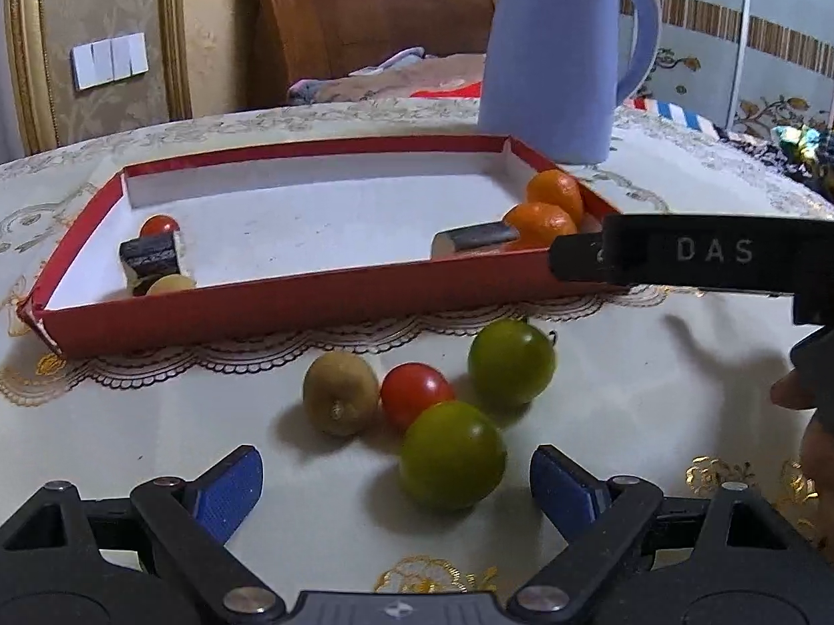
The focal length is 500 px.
Prompt: From the camera's view, does putting your hand on the left side of the tall blue kettle and pushing move the tall blue kettle toward the red tomato at pixel (410, 387)?
Response: no

Prompt: If paint floods the photo upward from the bottom, does the tall blue kettle stay clear of it longer than the red tomato at pixel (410, 387)?
Response: yes

Prompt: Slicing the image top to bottom at a point between the red tomato at pixel (410, 387) and the tall blue kettle, would the tall blue kettle be in the right or left half?
Response: right

Prompt: Comparing closeness to the camera, which of these claims is a mistake: the green tomato at pixel (452, 459) is nearer or the tall blue kettle is nearer?
Response: the tall blue kettle is nearer

